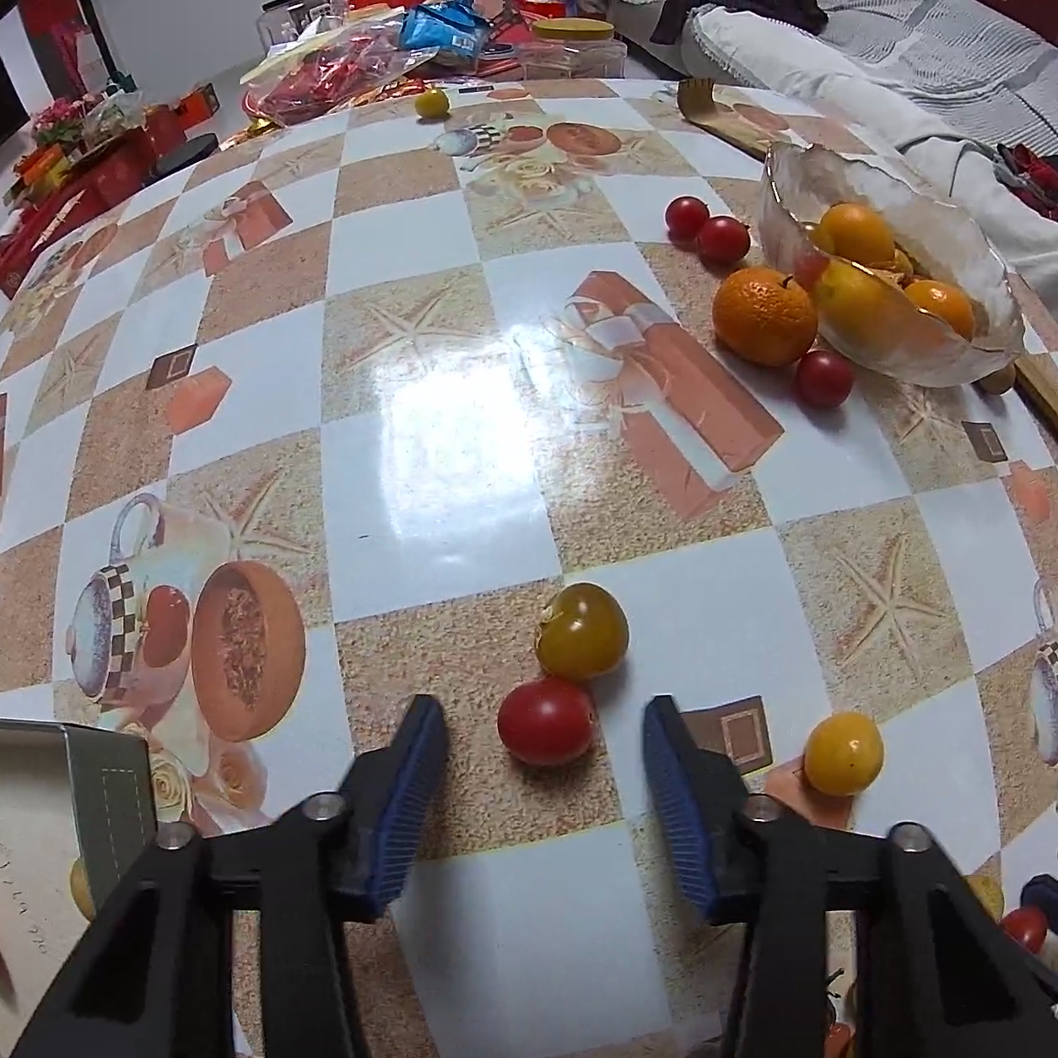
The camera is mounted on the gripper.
> Hey, quick question: would the red tomato located at (x=545, y=721) be too wide for the gripper if the fingers open to 0.04 metres?
nope
> With respect to the yellow tomato located at (x=583, y=631), what is the relative position of the red tomato located at (x=545, y=721) along the camera's left/right, up/down and forward/back axes? Roughly is fine.
0.01 metres to the left; 0.02 metres down; 0.00 metres back
